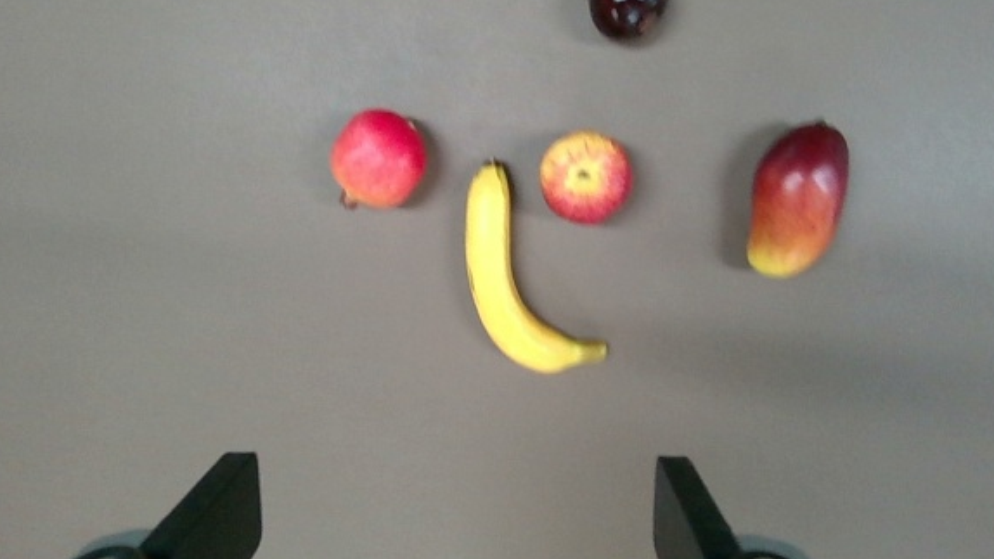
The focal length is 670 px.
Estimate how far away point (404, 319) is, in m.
0.608
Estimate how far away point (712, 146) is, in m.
0.555
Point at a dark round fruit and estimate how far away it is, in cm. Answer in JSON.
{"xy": [627, 0], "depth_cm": 50.0}
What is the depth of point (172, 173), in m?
0.620
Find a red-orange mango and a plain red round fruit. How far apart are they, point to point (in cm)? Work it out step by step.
Red-orange mango: pixel (799, 198), depth ≈ 49.6 cm
Plain red round fruit: pixel (380, 156), depth ≈ 52.2 cm
Difference in the image plane ≈ 31.7 cm
Depth difference = 52.2 − 49.6 = 2.6 cm
Total distance = √(difference in the image plane² + depth difference²) = √(31.7² + 2.6²) = 31.8 cm
